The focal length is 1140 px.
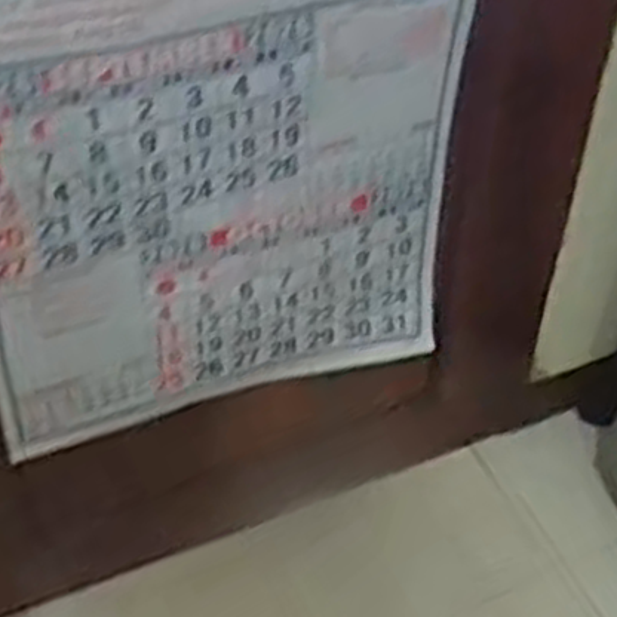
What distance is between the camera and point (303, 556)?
62.06 inches

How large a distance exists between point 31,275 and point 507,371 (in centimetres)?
76.4

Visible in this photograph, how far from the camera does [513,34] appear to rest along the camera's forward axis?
52.99 inches

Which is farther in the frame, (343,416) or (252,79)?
(343,416)

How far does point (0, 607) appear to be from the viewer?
4.929 ft

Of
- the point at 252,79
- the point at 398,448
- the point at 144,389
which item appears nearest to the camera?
the point at 252,79

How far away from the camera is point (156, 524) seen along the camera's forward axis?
1518 millimetres

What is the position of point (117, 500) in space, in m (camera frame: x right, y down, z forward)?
(-0.243, 0.245, 1.472)

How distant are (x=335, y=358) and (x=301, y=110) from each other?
1.322ft

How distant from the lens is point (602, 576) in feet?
5.40

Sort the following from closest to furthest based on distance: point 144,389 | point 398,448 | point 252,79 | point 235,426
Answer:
point 252,79
point 144,389
point 235,426
point 398,448

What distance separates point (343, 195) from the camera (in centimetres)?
128.5

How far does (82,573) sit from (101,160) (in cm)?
63.9

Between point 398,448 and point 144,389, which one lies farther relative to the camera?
point 398,448

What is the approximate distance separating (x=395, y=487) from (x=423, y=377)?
6.27 inches

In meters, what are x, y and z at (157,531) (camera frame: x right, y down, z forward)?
(-0.199, 0.296, 1.525)

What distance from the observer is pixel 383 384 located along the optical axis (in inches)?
61.39

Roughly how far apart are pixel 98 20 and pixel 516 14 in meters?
0.54

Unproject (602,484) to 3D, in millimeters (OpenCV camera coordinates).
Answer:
(465, 278, 1792)

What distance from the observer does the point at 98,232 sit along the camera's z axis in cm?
117.9

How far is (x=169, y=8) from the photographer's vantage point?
104.7 cm

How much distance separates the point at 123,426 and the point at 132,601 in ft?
0.97

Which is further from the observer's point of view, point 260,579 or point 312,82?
point 260,579
